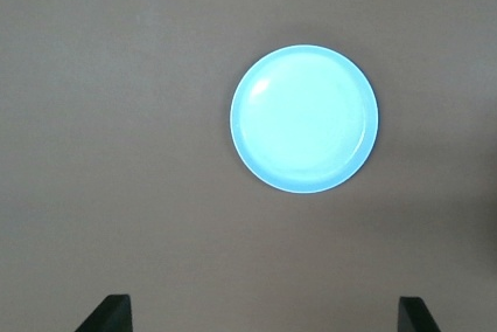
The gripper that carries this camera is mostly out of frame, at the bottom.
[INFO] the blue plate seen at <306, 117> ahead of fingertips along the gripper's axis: 42.7 centimetres
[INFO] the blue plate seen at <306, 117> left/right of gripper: right
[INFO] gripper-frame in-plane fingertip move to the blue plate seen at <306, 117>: right by 2.7 centimetres, up by 6.8 centimetres
